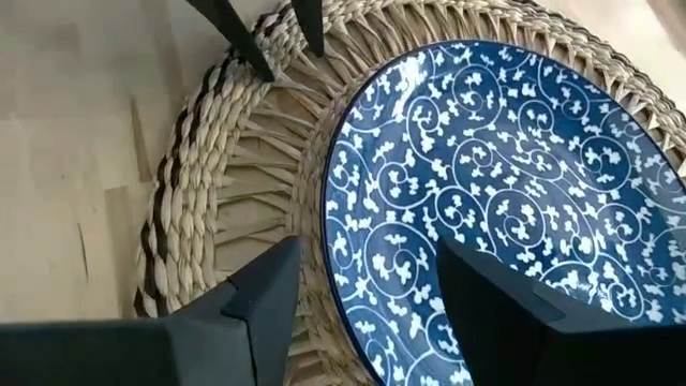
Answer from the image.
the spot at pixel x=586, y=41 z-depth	269 millimeters
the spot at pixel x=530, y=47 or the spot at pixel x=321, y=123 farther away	the spot at pixel x=530, y=47
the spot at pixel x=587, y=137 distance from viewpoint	216 millimeters
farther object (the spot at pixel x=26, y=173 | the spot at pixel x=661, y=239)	the spot at pixel x=661, y=239
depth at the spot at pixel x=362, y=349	132 millimeters
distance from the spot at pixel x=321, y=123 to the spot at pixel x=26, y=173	135 millimeters
